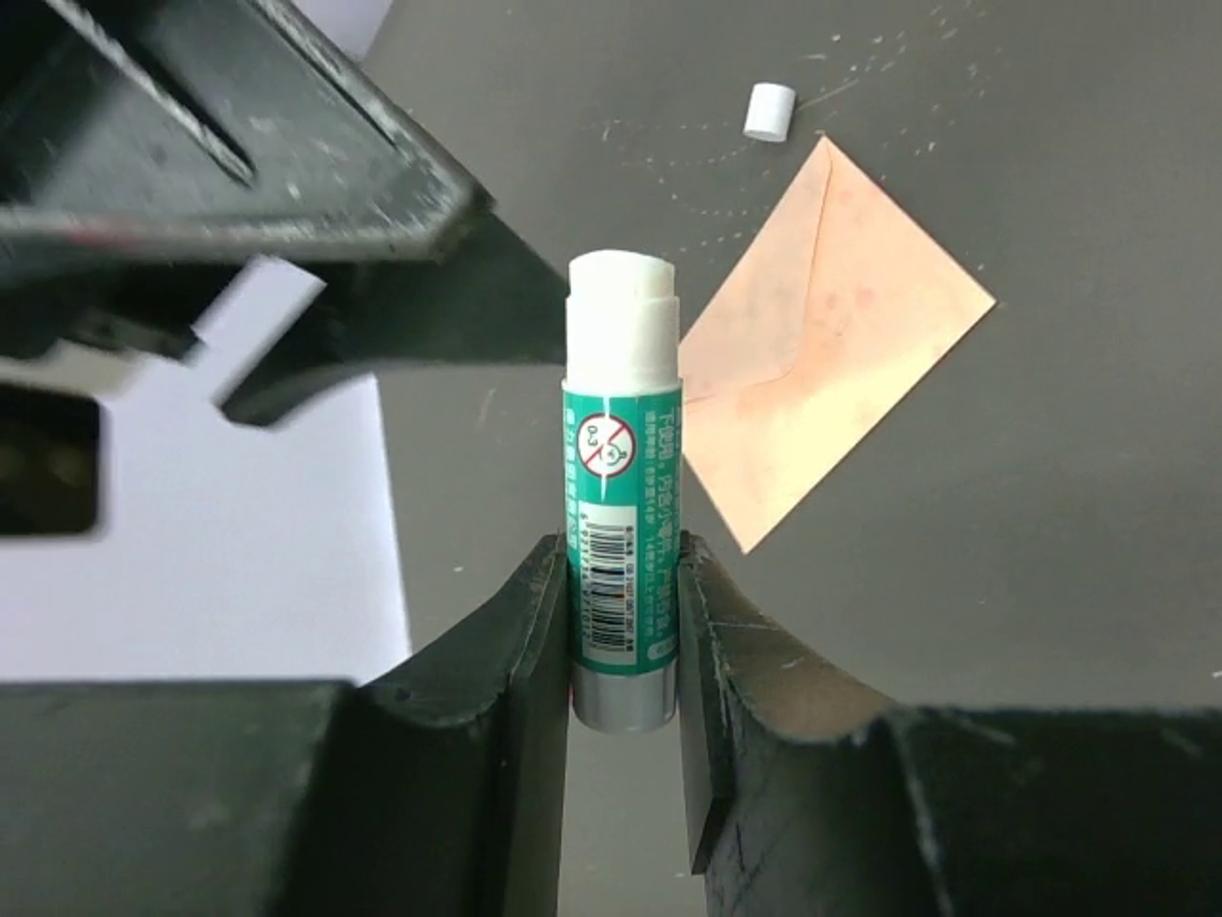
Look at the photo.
Edge to edge, the glue stick at (621,383) spans 1.8 cm.
The object referred to as the glue stick at (621,383) is roughly 7.7 cm long.
From the viewpoint of this photo, the envelope at (842,304) is 32.2 cm away.
Weighing the small white cap at (770,109) against the glue stick at (621,383) for camera distance, the nearer is the glue stick.
In the real scene, the small white cap at (770,109) and the glue stick at (621,383) are separated by 27.6 cm, point to point.
